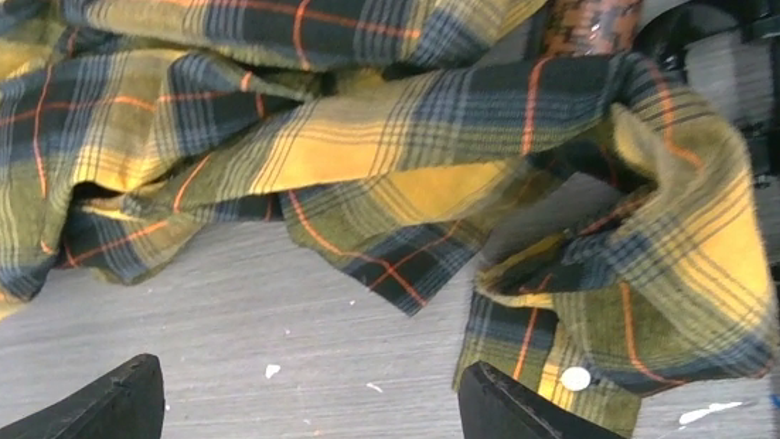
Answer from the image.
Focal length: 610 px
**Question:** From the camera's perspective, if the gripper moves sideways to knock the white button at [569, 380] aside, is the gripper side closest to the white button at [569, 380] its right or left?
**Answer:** Right.

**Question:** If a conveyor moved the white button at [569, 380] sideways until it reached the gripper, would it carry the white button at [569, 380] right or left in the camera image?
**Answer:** Left.

